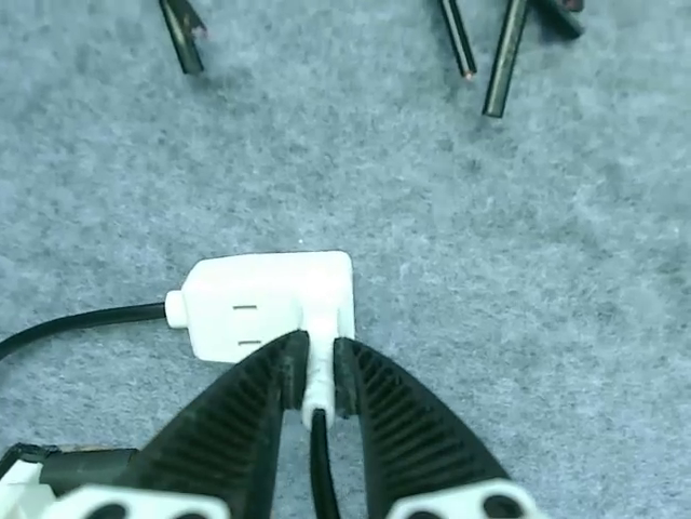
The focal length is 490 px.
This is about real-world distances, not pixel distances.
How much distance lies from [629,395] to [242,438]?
128 millimetres

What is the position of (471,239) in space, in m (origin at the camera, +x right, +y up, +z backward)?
(0.030, 0.005, -0.130)

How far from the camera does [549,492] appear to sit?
0.175 metres

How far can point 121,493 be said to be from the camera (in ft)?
0.244

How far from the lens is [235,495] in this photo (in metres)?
0.078

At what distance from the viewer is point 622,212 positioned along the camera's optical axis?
0.417 ft

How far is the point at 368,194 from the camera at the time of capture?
12.3 centimetres

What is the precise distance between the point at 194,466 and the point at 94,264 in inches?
2.83

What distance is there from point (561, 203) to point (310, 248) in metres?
0.066

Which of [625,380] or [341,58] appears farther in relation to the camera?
[625,380]

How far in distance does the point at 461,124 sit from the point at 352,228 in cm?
3.7

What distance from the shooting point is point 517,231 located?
129 millimetres

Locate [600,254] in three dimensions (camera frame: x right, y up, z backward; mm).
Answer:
(66, 1, -133)

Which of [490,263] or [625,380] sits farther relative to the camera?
[625,380]

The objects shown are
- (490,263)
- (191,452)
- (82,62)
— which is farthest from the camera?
(490,263)

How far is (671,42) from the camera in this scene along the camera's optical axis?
109 millimetres

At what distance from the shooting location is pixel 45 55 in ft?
0.348

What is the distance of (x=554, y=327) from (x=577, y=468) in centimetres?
6.3

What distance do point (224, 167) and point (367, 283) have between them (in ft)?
0.160

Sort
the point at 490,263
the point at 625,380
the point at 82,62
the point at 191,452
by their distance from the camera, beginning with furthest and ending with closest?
the point at 625,380
the point at 490,263
the point at 82,62
the point at 191,452

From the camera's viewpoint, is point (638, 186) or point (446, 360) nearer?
point (638, 186)

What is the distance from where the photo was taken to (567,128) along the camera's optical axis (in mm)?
117

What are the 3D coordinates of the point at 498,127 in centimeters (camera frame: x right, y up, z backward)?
(3.4, 3.2, -11.7)
